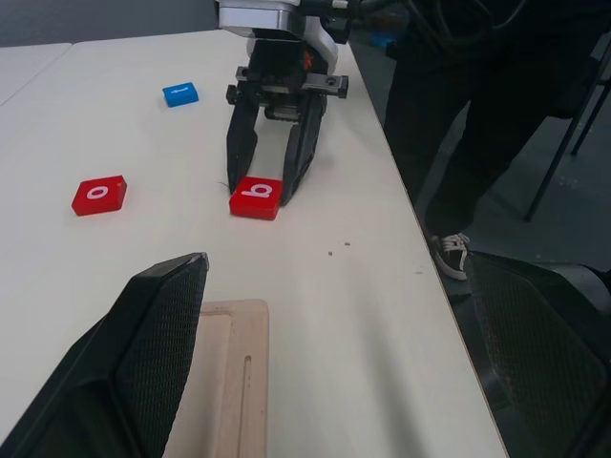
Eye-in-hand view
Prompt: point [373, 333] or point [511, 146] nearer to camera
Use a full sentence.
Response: Out of point [373, 333] and point [511, 146], closest to the camera is point [373, 333].

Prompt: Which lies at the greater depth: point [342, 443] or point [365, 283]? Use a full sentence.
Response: Depth comparison of point [342, 443] and point [365, 283]: the farther is point [365, 283].

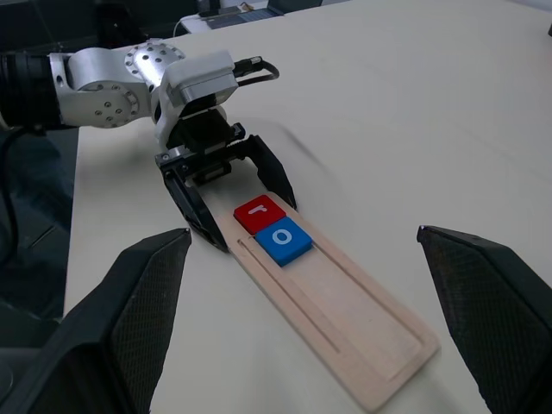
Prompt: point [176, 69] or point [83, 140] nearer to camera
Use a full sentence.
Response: Out of point [176, 69] and point [83, 140], closest to the camera is point [176, 69].

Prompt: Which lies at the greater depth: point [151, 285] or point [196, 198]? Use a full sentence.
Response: Depth comparison of point [151, 285] and point [196, 198]: the farther is point [196, 198].

